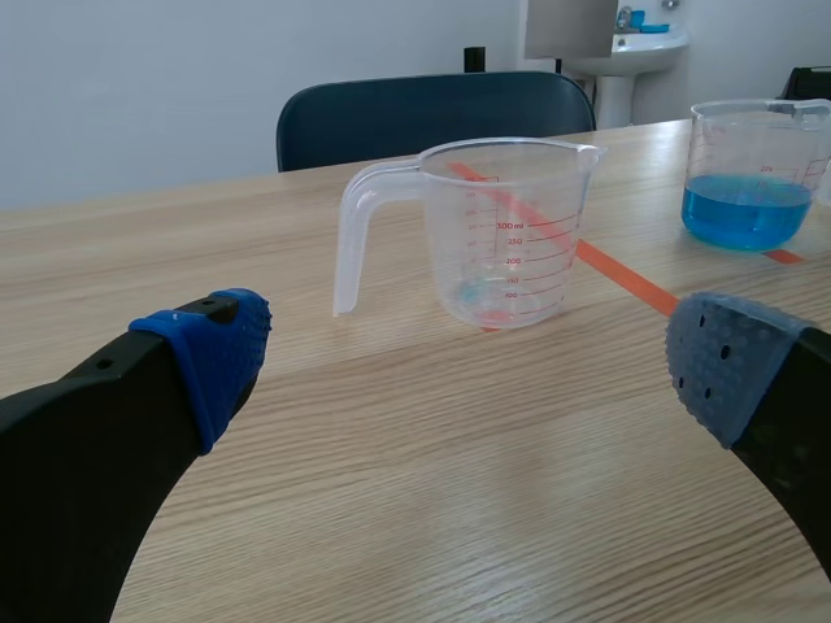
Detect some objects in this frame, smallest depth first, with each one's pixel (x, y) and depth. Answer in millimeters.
1. clear plastic measuring cup: [503, 216]; 236 mm
2. measuring cup with blue liquid: [757, 169]; 318 mm
3. dark blue chair: [327, 125]; 659 mm
4. white sink: [631, 55]; 2094 mm

